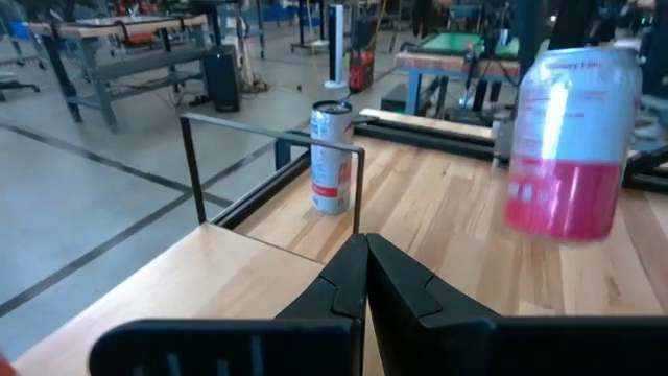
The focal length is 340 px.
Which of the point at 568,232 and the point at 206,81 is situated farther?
the point at 206,81

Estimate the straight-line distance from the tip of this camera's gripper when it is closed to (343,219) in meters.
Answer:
0.39

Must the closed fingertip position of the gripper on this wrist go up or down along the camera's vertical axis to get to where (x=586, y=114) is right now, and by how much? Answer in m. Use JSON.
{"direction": "up", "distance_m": 0.063}

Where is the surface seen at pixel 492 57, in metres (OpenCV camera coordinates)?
(0.713, -0.609, 1.536)

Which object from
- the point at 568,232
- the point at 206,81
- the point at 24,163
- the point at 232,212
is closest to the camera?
the point at 568,232

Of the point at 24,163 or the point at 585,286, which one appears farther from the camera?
the point at 24,163

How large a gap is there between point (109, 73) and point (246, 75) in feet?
5.06

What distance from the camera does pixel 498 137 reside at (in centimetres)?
67.9

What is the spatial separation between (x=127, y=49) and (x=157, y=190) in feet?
7.37

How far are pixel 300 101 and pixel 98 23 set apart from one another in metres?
1.99

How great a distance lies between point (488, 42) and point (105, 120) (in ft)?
10.79

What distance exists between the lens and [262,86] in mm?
4140

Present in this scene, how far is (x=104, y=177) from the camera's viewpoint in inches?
93.73

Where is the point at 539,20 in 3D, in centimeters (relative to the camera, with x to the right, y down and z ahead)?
(13.5, -11.4, 22.3)

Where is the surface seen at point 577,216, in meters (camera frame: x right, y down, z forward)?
(0.147, 0.016, 0.205)

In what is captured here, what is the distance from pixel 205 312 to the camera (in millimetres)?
298

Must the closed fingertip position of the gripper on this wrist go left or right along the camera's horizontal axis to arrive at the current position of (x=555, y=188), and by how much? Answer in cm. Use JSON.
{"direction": "right", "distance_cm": 12.5}

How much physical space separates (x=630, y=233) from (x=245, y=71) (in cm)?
438.2

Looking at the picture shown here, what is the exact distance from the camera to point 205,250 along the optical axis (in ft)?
1.21

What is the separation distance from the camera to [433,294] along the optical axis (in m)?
0.07

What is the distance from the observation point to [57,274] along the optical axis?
1.57 metres

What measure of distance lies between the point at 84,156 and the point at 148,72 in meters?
1.68

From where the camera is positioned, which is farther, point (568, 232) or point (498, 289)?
point (498, 289)

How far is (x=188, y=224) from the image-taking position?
6.237ft

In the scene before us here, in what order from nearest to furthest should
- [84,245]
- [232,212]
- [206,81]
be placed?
1. [232,212]
2. [84,245]
3. [206,81]

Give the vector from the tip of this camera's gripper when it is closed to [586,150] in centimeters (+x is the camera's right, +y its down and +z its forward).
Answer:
(13.6, -4.3, 8.6)

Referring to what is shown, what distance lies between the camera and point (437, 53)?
1.71m
